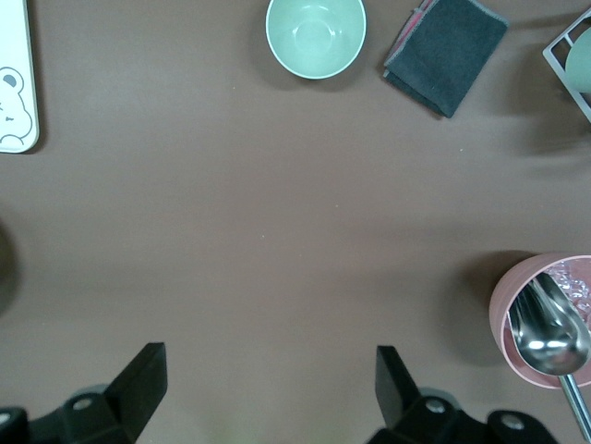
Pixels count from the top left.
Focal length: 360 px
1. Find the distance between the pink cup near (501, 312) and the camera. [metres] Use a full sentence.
The camera sees the pink cup near (501, 312) at a depth of 0.486 m.
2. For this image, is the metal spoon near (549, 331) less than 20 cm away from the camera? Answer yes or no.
No
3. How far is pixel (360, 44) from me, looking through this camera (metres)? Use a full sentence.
The range from the camera to pixel (360, 44) is 0.438 m.
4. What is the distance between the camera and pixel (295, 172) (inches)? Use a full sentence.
Relative to the camera, pixel (295, 172) sits at a depth of 20.2 in.
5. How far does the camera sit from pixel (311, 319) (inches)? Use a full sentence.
The z-distance from the camera to pixel (311, 319) is 22.3 in.
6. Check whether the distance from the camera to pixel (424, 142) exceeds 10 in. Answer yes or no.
Yes
